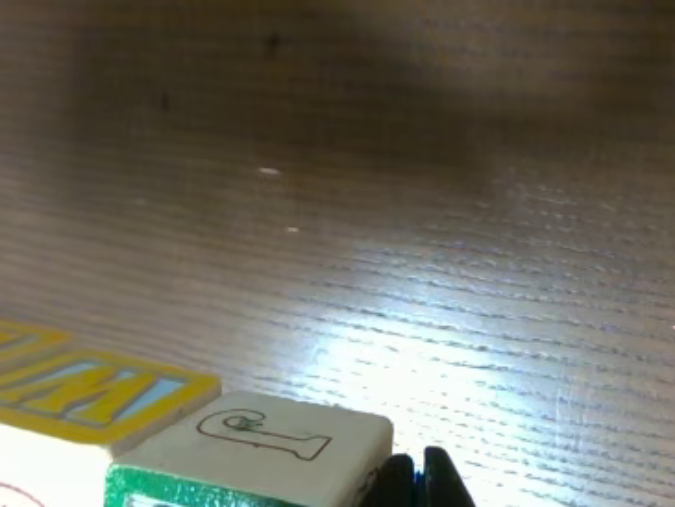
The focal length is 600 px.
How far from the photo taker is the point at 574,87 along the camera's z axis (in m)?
0.14

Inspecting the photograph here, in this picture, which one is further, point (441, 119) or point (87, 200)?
point (87, 200)

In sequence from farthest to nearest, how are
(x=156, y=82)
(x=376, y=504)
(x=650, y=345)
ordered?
(x=156, y=82), (x=650, y=345), (x=376, y=504)

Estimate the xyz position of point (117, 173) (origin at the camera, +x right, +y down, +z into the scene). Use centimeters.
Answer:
(-6.6, -2.4, 19.2)

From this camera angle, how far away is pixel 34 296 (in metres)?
0.21

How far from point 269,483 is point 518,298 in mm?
102

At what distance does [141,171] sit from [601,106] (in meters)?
0.13

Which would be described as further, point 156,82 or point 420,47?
point 156,82

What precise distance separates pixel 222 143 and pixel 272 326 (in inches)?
2.18

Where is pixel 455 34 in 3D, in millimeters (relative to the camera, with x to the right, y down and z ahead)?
(30, -55, 152)

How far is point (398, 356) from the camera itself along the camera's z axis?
0.560 ft

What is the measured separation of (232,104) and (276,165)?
2.1 centimetres

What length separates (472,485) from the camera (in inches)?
6.66

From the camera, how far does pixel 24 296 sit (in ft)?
0.70

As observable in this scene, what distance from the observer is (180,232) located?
0.19 metres

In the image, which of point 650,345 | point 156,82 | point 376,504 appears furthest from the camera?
point 156,82

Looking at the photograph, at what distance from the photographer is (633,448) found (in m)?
0.15

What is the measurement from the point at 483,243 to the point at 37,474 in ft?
0.37

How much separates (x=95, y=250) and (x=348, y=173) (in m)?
0.09

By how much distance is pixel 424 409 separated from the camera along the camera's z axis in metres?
0.17

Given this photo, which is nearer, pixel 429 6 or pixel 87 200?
pixel 429 6

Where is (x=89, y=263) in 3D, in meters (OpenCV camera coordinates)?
(-0.079, 0.004, 0.202)

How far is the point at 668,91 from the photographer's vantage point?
13.7cm
